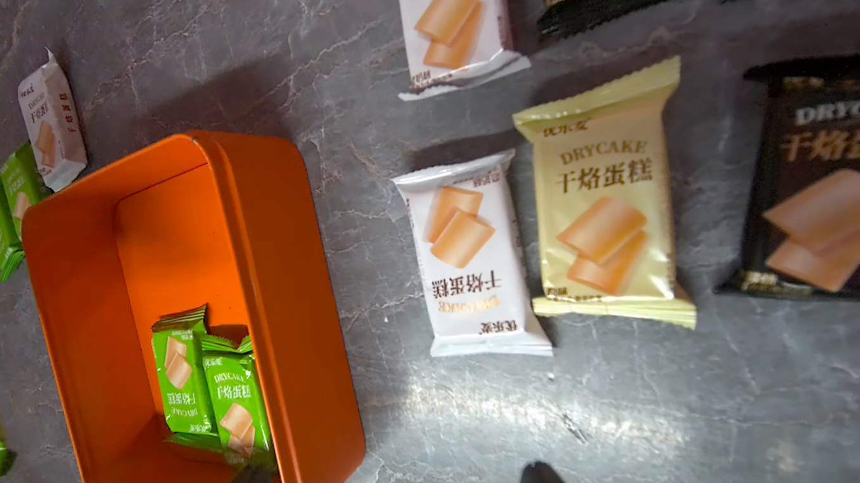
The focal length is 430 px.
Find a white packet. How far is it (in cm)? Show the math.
Position in the image: (457, 199)
Edge pixels: (421, 274), (518, 255)
Apparent size = √((518 - 421)² + (274 - 255)²) = 99 px
Actual size ≈ 4.3 cm
Depth = focal length × actual size / apparent size = 430 × 4.3 / 99 = 18.7 cm
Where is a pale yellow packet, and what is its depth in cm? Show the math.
Position in the image: (593, 135)
Edge pixels: (596, 88), (610, 314)
Apparent size = √((610 - 596)² + (314 - 88)²) = 226 px
Actual size ≈ 7.8 cm
Depth = focal length × actual size / apparent size = 430 × 7.8 / 226 = 14.8 cm
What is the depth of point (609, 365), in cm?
17.8
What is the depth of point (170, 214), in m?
0.291
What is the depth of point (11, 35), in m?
0.361
